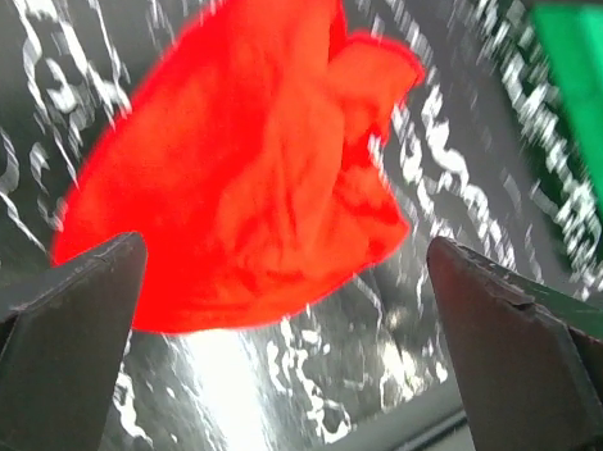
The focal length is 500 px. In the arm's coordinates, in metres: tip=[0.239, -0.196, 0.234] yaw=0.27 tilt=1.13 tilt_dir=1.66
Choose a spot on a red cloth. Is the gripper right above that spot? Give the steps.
Red cloth: pixel (237, 167)
Going straight down, the gripper lands at: (179, 277)
Error right in the picture ≈ 0.030 m
Error up in the picture ≈ 0.073 m
Picture right, in the arm's axes = (cos(yaw), sin(yaw)) = (cos(0.27), sin(0.27)) = (0.964, 0.267)
Picture up, in the arm's axes = (-sin(yaw), cos(yaw)) = (-0.267, 0.964)
Move = error right * picture right + error up * picture up = 0.030 * (0.964, 0.267) + 0.073 * (-0.267, 0.964) = (0.009, 0.078) m
Target = tip + move = (0.239, -0.196) + (0.009, 0.078) = (0.248, -0.118) m
Distance to move = sqrt(0.009^2 + 0.078^2) = 0.079 m
Lined up (within 0.02 m)? 0.079 >= 0.02, so no
